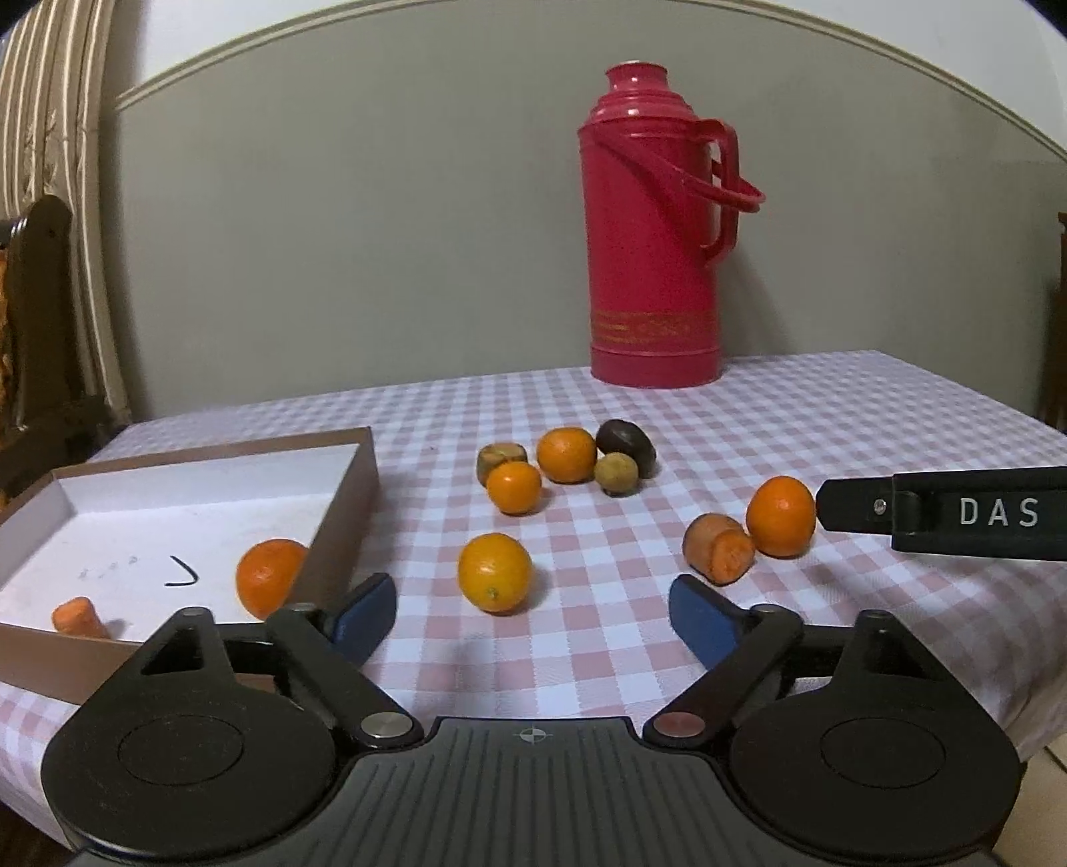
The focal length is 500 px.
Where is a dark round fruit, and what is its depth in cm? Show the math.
Pixel: (625, 441)
Opposite edges: (600, 426), (656, 463)
Apparent size = √((656 − 600)² + (463 − 426)²) = 67 px
Physical size ≈ 4.3 cm
Distance = focal length × physical size / apparent size = 500 × 4.3 / 67 = 32.1 cm
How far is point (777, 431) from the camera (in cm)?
37.4
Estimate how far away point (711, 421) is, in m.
0.40
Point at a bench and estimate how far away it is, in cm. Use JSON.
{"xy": [833, 427], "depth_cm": 36.8}
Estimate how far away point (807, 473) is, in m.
0.30
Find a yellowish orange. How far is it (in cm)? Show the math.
Pixel: (493, 572)
Opposite edges: (496, 533), (496, 615)
Apparent size = 615 − 533 = 82 px
Physical size ≈ 3.5 cm
Distance = focal length × physical size / apparent size = 500 × 3.5 / 82 = 21.3 cm
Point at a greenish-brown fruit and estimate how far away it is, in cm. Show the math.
Pixel: (617, 474)
Opposite edges: (593, 474), (639, 474)
Apparent size = 639 − 593 = 46 px
Physical size ≈ 2.7 cm
Distance = focal length × physical size / apparent size = 500 × 2.7 / 46 = 29.3 cm
